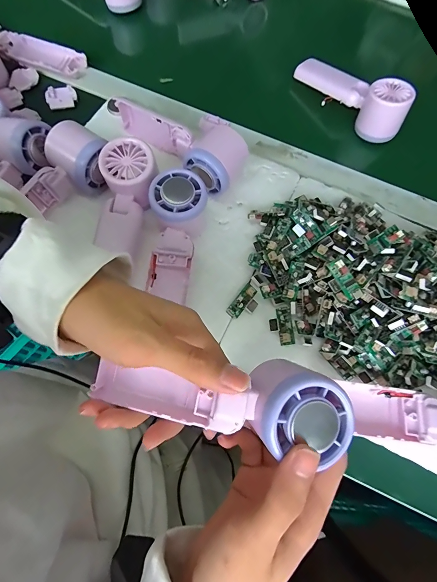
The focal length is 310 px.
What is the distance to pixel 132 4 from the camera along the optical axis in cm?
47.3

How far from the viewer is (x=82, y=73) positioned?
425mm

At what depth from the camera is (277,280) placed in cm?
30.9

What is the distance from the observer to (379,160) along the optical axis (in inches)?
32.66

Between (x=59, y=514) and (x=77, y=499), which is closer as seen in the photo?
(x=59, y=514)

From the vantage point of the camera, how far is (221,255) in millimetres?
336

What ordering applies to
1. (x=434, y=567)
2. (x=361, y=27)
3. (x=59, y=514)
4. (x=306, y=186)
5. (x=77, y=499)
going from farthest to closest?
(x=361, y=27) → (x=434, y=567) → (x=306, y=186) → (x=77, y=499) → (x=59, y=514)

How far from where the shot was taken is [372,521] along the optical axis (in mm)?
540

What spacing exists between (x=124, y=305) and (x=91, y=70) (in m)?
0.423

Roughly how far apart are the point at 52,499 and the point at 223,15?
713 millimetres

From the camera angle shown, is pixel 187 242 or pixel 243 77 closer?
pixel 187 242

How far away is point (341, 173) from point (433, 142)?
1.778ft

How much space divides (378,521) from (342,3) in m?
1.009

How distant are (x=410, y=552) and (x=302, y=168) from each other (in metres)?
0.576

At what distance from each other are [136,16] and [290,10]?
0.358m

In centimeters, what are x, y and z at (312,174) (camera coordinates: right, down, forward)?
(12.1, -15.0, 39.4)

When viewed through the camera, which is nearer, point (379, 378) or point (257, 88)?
point (379, 378)

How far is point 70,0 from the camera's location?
51.3cm

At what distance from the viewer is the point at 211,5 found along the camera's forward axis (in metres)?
0.520

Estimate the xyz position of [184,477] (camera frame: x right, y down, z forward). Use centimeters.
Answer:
(-4.4, 23.6, 38.8)

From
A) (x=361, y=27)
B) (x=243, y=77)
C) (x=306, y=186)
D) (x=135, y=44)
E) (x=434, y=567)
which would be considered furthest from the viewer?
(x=243, y=77)

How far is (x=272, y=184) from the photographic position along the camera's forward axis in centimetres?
37.0

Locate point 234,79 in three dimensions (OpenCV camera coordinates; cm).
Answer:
(4.2, -54.1, 78.4)
